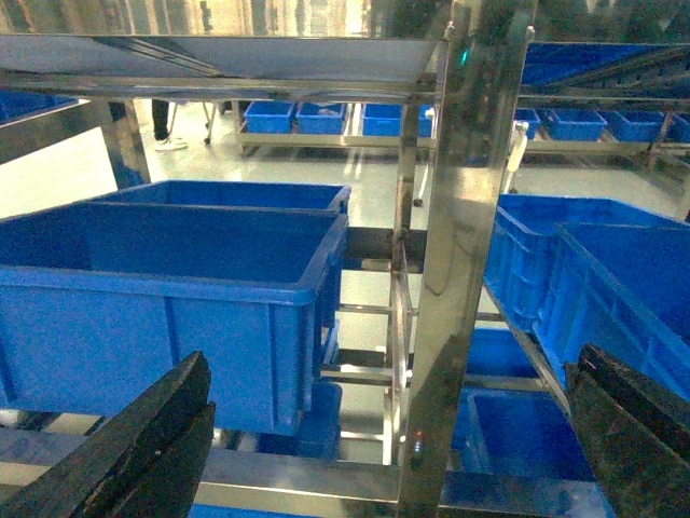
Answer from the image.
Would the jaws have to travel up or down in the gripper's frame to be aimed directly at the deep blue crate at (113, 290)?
down
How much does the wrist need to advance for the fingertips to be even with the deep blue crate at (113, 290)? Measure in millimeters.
257 mm
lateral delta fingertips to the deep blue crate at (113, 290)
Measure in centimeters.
left 22.8 cm
